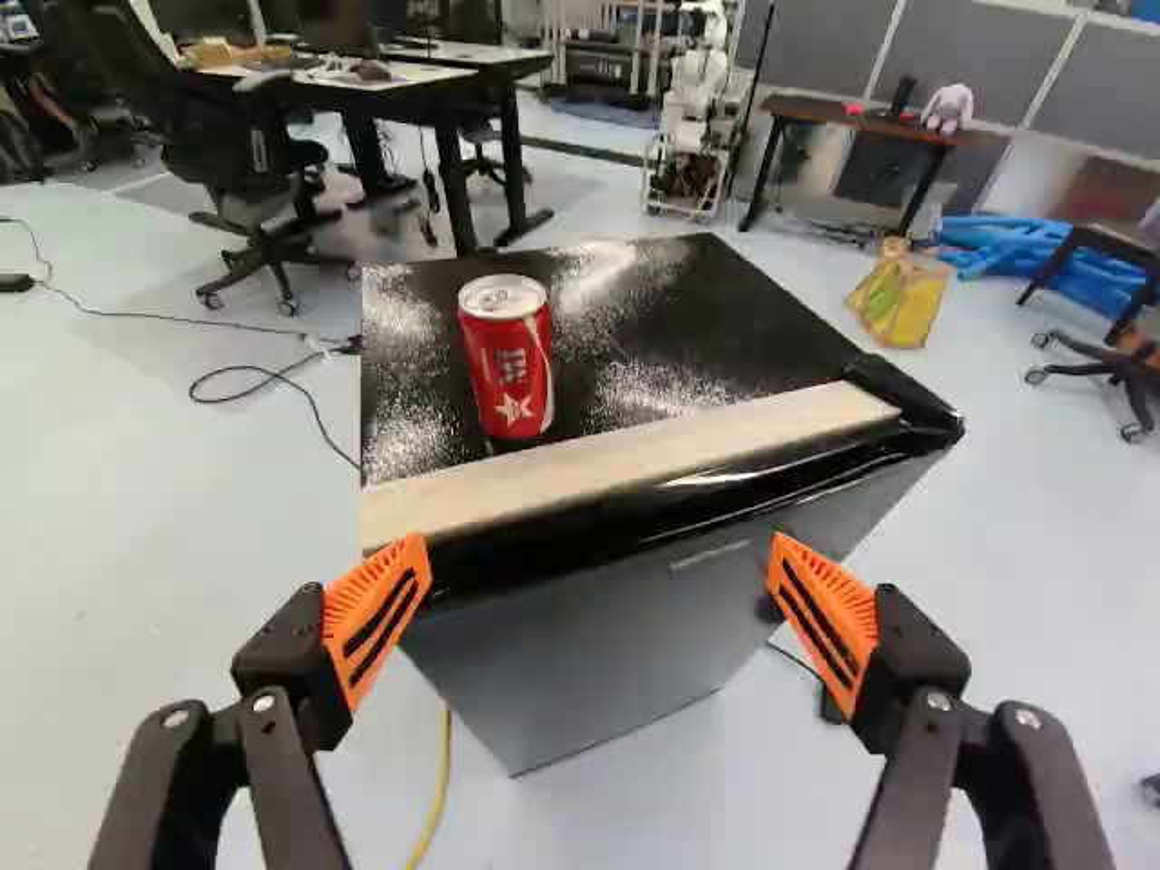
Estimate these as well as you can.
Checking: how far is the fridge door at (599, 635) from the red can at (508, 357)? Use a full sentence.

The direct distance between the fridge door at (599, 635) and the red can at (508, 357) works out to 26.2 cm.

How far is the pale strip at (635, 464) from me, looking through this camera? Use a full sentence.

Along the camera's viewing axis, the pale strip at (635, 464) is 31.6 cm out.

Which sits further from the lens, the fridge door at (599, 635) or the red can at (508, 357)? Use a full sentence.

For the red can at (508, 357) versus the fridge door at (599, 635), the deeper object is the fridge door.

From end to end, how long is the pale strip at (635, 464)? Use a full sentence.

Taking its longest dimension, the pale strip at (635, 464) measures about 42.2 cm.

